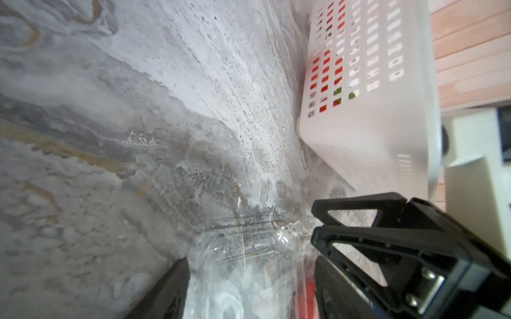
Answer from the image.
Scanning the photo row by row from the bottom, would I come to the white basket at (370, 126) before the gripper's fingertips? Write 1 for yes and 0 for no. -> 0
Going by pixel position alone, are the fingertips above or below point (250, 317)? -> above
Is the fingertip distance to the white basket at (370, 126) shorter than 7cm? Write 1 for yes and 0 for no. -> 0
